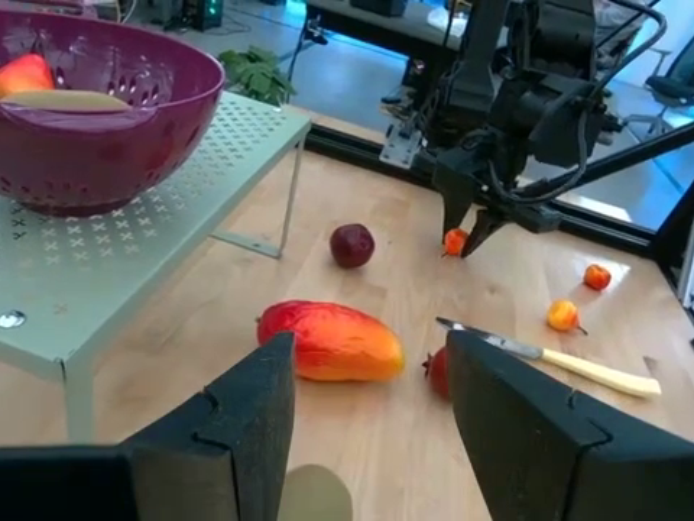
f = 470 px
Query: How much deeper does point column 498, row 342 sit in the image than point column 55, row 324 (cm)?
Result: 29.0
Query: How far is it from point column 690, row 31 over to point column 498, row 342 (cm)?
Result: 514.0
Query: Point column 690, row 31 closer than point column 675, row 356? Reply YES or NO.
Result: NO.
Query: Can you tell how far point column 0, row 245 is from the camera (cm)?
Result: 19.7
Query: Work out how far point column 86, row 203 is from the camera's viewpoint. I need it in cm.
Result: 20.2
